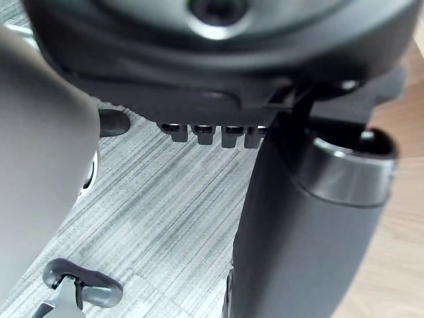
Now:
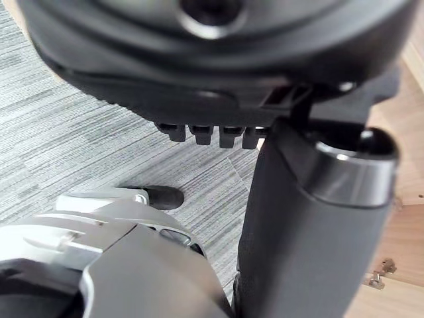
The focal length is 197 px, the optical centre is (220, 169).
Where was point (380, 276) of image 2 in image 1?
hidden
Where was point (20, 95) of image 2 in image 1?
out of view
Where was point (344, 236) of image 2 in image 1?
moved
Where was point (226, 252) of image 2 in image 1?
[190, 169]
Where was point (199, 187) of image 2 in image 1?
hidden
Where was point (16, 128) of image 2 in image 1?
out of view
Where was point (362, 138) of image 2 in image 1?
on the gripper
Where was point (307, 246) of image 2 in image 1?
moved
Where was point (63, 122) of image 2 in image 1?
out of view
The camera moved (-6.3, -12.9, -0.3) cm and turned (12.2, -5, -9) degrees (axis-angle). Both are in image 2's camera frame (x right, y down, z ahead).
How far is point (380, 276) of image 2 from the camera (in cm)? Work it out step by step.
In image 1: hidden, so can't triangulate
Estimated depth ≈ 53.4 cm
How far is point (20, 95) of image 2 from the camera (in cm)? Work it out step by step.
In image 1: out of view, so can't triangulate
Estimated depth ≈ 50.7 cm
